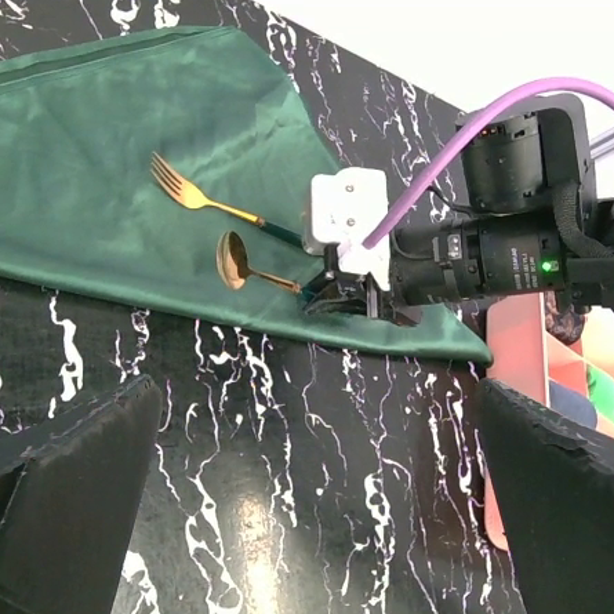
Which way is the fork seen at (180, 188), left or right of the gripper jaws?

Left.

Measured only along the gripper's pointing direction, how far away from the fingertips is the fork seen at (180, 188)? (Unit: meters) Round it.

0.28 m.

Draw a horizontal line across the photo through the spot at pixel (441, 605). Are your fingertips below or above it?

Above.

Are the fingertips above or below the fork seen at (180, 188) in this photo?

Below.

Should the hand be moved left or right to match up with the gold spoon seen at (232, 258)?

Left.

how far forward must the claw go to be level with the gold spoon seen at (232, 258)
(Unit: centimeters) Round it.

23 cm.

